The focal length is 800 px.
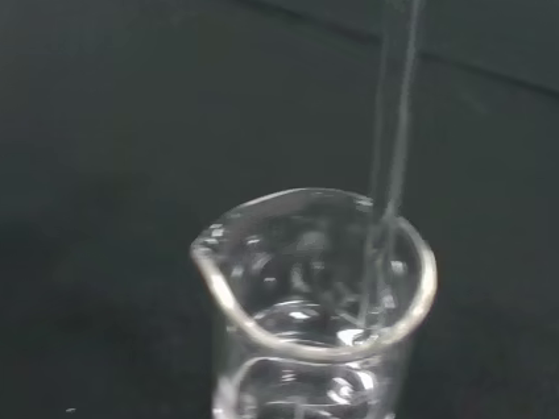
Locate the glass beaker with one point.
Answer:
(313,341)

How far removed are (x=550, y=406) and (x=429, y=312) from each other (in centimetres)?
6.3

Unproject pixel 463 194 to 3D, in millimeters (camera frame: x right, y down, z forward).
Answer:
(96, -8, 418)

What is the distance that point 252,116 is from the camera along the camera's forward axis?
45.6 cm

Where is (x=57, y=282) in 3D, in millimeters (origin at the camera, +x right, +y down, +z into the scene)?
(-100, 33, 365)

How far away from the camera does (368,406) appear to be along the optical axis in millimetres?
261

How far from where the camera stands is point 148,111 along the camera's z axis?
1.496ft

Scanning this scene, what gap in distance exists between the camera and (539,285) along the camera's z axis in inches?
14.83

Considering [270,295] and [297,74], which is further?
[297,74]

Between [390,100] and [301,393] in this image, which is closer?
[301,393]

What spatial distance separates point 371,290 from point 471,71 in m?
0.26

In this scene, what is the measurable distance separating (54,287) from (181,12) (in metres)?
0.24

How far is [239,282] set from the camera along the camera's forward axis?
27.1cm

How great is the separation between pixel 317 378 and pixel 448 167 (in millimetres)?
219

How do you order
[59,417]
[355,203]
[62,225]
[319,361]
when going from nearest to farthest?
[319,361], [355,203], [59,417], [62,225]

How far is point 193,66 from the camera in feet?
1.60

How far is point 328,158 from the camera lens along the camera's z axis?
43.4 cm

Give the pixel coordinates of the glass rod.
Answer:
(396, 136)

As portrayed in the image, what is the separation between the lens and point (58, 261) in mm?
374
